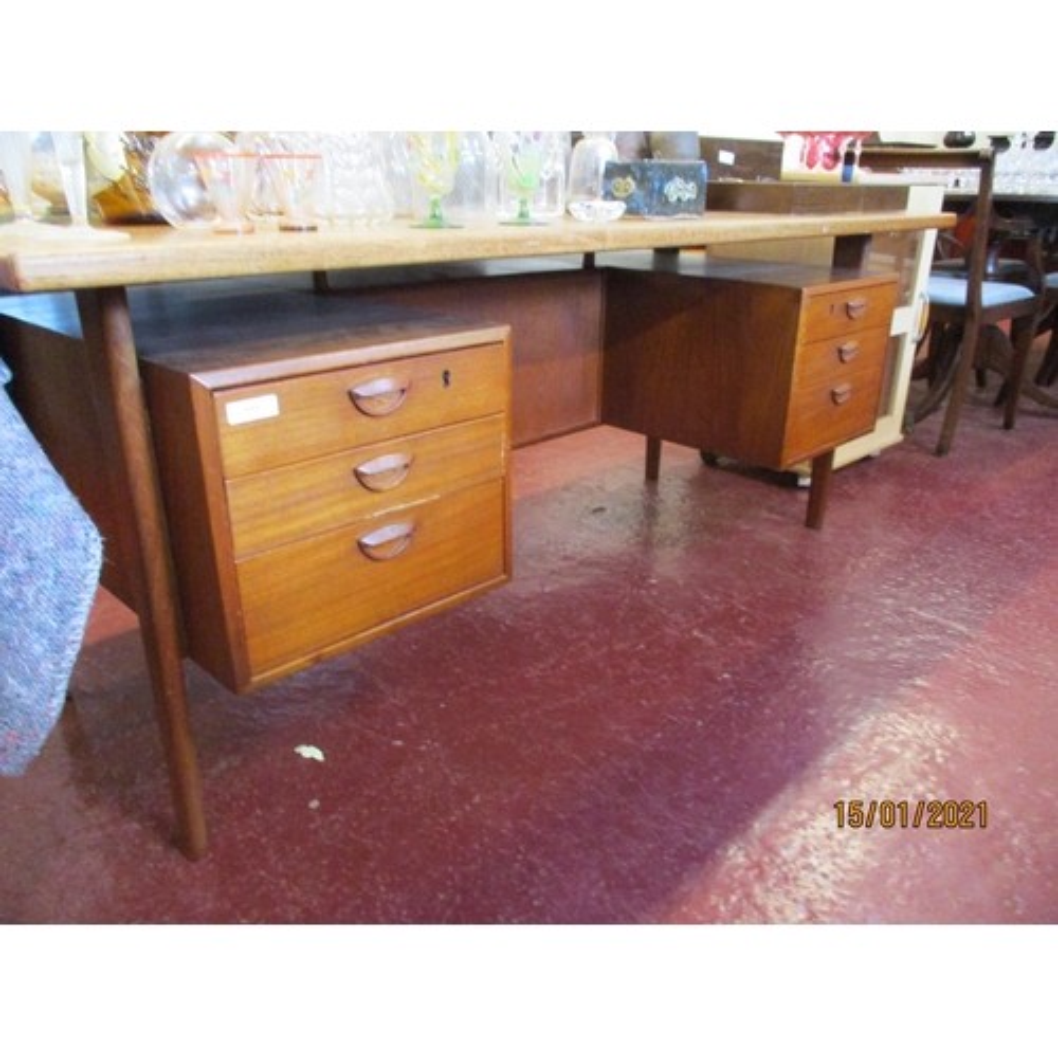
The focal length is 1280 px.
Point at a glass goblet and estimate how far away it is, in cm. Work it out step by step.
Position in the image: (79, 187)
Edges: (60, 132), (96, 240)
Size in pixels = sqrt((96 - 60)**2 + (240 - 132)**2) = 114 px
Actual size ~ 14.2 cm
Depth = focal length * actual size / size in pixels = 1280 * 14.2 / 114 = 159.4 cm
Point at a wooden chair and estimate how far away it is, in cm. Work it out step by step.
Position in the image: (972, 295)
Edges: (951, 151), (1006, 428)
Size in pixels = sqrt((1006 - 951)**2 + (428 - 151)**2) = 282 px
Actual size ~ 76.2 cm
Depth = focal length * actual size / size in pixels = 1280 * 76.2 / 282 = 345.9 cm
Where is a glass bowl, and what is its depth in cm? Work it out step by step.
Position in the image: (183, 178)
Edges: (178, 227), (187, 132)
Size in pixels = sqrt((187 - 178)**2 + (227 - 132)**2) = 95 px
Actual size ~ 12.5 cm
Depth = focal length * actual size / size in pixels = 1280 * 12.5 / 95 = 168.4 cm
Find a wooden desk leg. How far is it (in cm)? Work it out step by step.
Position in the image: (144, 546)
Edges: (102, 293), (199, 855)
Size in pixels = sqrt((199 - 102)**2 + (855 - 293)**2) = 570 px
Actual size ~ 68.5 cm
Depth = focal length * actual size / size in pixels = 1280 * 68.5 / 570 = 153.8 cm
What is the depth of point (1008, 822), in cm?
181.7
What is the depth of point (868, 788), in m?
1.884
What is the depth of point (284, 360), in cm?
154.0
